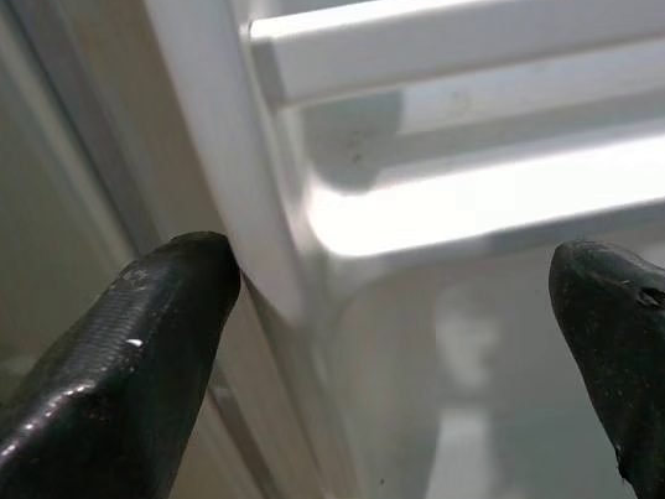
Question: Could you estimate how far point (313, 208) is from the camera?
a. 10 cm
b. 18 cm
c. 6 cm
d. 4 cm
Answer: a

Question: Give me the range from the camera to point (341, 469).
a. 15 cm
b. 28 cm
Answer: a

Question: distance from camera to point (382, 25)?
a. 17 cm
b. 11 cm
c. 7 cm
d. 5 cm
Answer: c

